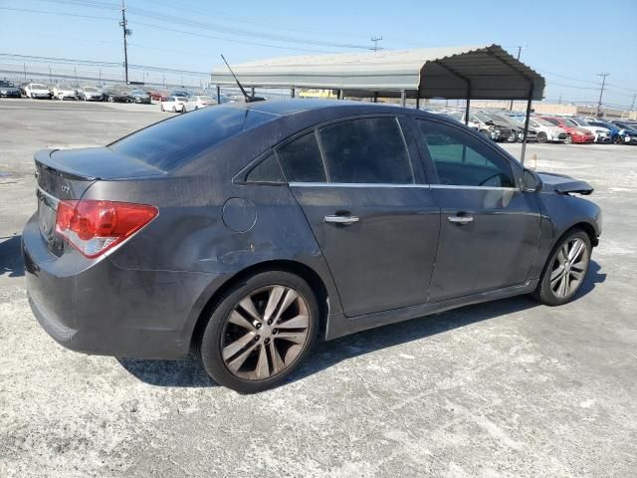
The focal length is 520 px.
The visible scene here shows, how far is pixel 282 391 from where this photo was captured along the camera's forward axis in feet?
10.0

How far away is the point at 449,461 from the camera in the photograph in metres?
2.53

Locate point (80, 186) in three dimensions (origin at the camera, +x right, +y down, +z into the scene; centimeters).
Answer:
(-118, -26, 256)

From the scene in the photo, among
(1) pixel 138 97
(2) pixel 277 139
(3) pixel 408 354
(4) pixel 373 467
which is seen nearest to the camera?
(4) pixel 373 467

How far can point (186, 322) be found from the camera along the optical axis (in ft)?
8.71

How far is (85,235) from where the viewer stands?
251 cm

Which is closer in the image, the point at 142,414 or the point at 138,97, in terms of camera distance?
the point at 142,414

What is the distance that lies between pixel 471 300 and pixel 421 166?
1.10 meters

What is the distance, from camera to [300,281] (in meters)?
2.93

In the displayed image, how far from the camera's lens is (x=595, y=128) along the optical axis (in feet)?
106

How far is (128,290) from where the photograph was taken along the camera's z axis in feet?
8.28

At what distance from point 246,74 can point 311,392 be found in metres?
11.0

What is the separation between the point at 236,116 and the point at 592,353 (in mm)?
3010

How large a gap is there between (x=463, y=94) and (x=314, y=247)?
7.60 meters

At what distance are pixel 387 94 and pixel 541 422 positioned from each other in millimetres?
8835

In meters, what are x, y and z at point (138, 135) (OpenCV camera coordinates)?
(-1.22, -0.70, 3.53)

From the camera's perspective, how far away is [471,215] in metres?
3.58

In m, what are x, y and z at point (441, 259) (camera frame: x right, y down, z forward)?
(0.83, 0.14, 3.50)

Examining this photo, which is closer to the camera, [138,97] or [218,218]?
[218,218]

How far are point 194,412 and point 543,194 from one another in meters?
3.10

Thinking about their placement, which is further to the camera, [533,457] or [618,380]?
[618,380]

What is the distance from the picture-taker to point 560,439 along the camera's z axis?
8.95 ft

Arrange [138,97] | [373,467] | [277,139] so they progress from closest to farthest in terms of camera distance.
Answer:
[373,467]
[277,139]
[138,97]
